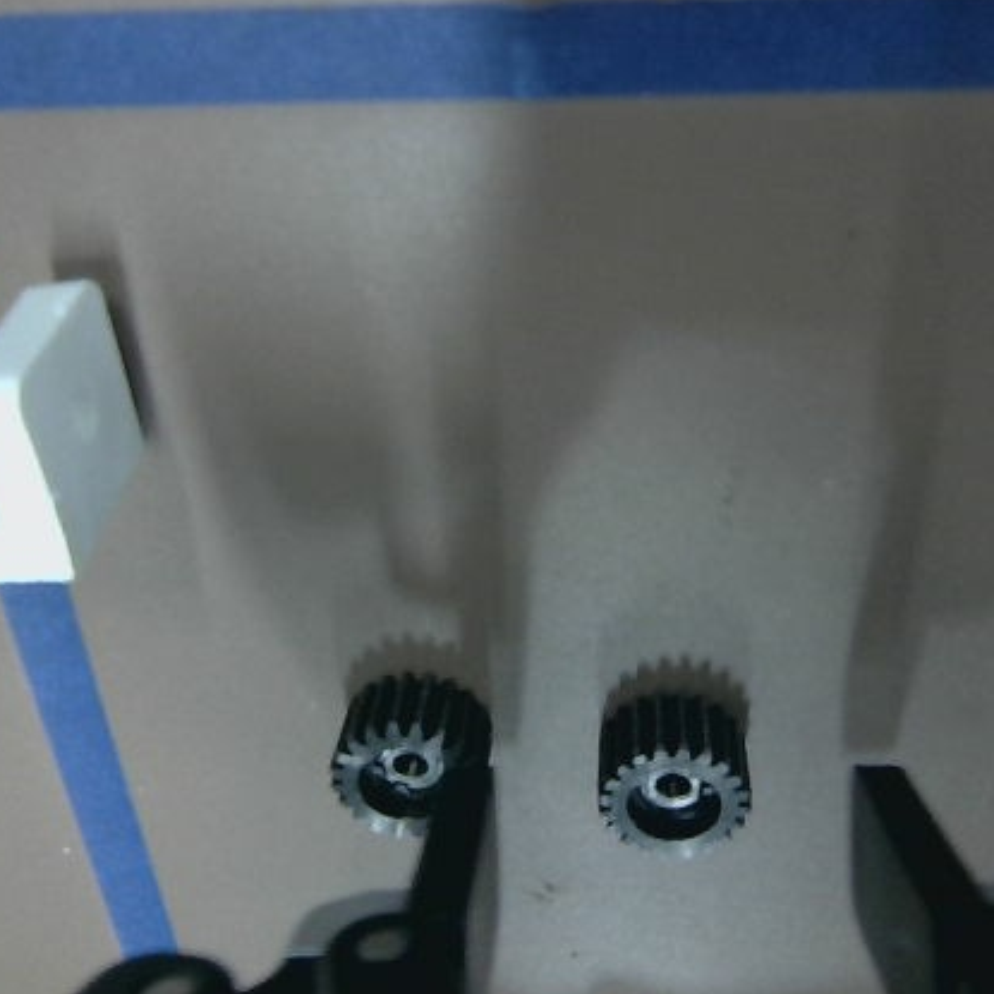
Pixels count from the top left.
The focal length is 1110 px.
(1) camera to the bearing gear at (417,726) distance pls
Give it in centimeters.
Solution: Somewhere near 15.2 centimetres.
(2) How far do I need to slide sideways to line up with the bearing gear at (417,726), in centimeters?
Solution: Just about 3.5 centimetres to the left.
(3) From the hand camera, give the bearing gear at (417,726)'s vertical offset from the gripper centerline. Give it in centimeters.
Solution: Just 1.8 centimetres up.
